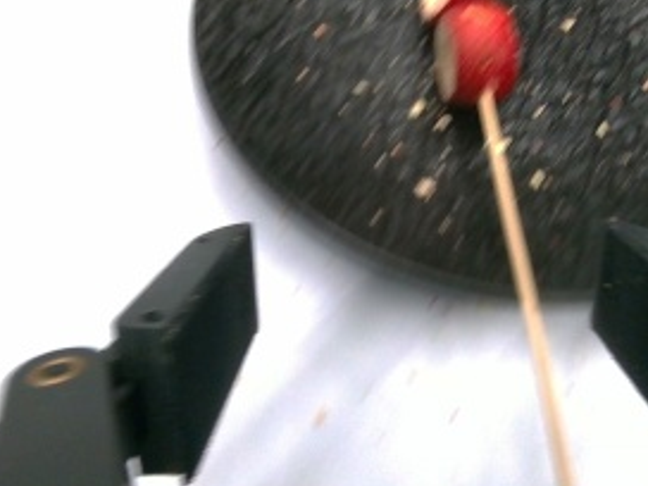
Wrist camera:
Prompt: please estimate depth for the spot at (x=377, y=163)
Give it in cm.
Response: Roughly 15.4 cm

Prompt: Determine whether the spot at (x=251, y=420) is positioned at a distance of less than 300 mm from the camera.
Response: Yes

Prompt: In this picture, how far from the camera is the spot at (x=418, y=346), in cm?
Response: Roughly 14.6 cm

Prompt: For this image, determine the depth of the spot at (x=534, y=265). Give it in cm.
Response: Roughly 13.3 cm

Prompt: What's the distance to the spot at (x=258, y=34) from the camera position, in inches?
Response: Roughly 6.7 in

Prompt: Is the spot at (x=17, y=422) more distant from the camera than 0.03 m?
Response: Yes

